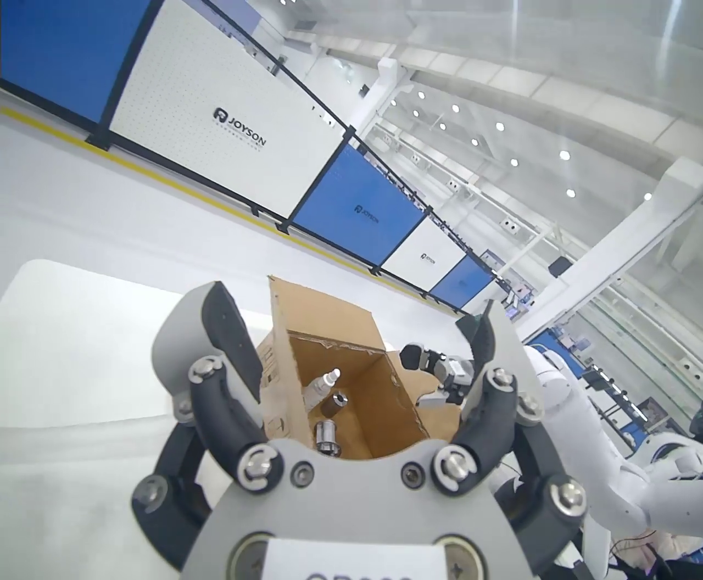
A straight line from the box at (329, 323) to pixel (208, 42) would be 2.21 m long.
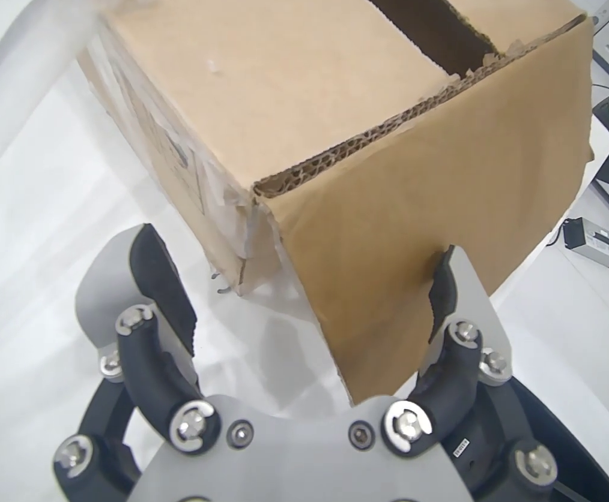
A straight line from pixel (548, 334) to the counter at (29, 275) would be 1.43 m long.
